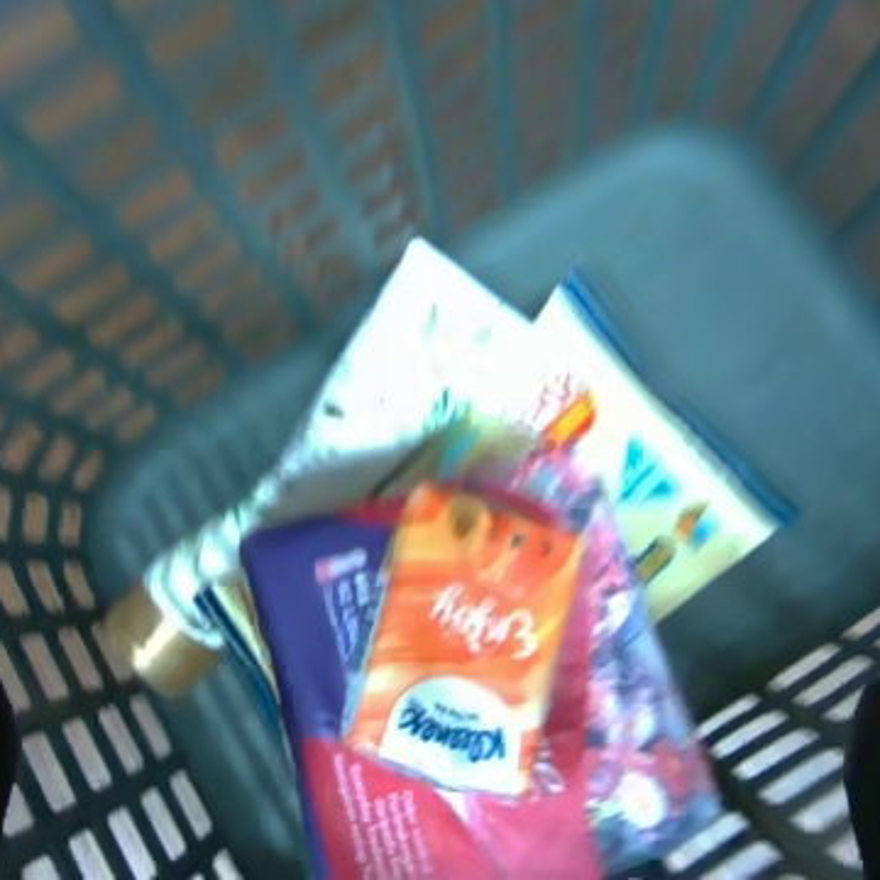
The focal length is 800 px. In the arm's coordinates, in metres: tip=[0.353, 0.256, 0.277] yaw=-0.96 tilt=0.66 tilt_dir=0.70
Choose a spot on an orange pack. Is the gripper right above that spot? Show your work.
Orange pack: at (473, 622)
Going straight down, the gripper lands at: (444, 656)
Error right in the picture ~ 0.008 m
Error up in the picture ~ 0.009 m
Picture right, in the arm's axes = (cos(yaw), sin(yaw)) = (cos(-0.96), sin(-0.96)) = (0.574, -0.819)
Picture up, in the arm's axes = (-sin(yaw), cos(yaw)) = (0.819, 0.574)
Move = error right * picture right + error up * picture up = 0.008 * (0.574, -0.819) + 0.009 * (0.819, 0.574) = (0.012, -0.001) m
New position = tip + move = (0.353, 0.256) + (0.012, -0.001) = (0.365, 0.255) m
Distance to move = sqrt(0.012**2 + (-0.001)**2) = 0.012 m
Lined up (within 0.02 m)? 0.012 < 0.02, so yes
